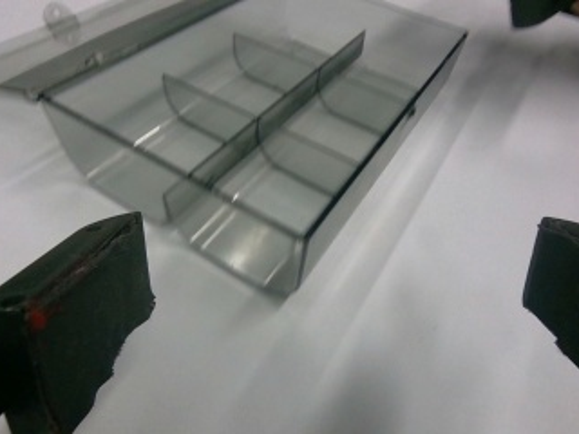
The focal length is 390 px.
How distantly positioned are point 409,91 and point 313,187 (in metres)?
0.113

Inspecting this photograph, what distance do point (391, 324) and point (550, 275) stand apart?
0.258ft

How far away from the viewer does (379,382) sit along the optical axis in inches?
5.42

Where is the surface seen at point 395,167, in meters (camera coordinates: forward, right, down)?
(0.210, 0.057, -0.027)

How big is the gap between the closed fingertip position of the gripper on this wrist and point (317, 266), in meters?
0.055

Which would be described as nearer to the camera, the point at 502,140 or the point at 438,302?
the point at 438,302

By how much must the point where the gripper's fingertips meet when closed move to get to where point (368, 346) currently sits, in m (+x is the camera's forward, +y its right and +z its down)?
(0.033, 0.017, 0.041)

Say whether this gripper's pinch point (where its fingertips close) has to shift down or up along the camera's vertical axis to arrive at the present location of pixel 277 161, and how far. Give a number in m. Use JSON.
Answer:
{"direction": "up", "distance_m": 0.036}

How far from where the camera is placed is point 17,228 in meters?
0.169

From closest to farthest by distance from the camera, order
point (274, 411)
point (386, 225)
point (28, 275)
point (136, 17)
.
point (28, 275) → point (274, 411) → point (386, 225) → point (136, 17)

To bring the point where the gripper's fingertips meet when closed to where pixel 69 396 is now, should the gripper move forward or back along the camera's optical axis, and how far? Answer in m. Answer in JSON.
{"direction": "back", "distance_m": 0.049}

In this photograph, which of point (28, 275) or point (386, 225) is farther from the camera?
point (386, 225)

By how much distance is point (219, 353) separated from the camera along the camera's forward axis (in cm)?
14.1

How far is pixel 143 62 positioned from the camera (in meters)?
0.193

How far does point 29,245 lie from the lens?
0.538 ft

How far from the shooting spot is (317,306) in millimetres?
155

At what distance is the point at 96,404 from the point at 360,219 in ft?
0.415

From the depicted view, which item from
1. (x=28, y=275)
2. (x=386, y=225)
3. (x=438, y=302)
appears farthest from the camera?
(x=386, y=225)

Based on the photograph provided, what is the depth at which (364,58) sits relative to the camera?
0.856 feet

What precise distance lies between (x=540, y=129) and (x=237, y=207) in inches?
8.61

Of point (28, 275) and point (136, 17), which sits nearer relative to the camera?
point (28, 275)

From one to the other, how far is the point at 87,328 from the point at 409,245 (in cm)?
14.1

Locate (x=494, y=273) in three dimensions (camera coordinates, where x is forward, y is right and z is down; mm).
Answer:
(170, 91, 25)

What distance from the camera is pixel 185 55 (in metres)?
0.215

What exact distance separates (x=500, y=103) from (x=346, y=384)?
21.8cm

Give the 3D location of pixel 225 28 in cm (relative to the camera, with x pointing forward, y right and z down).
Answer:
(23.1, -3.8, -11.1)

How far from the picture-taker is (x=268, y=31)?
0.271 metres
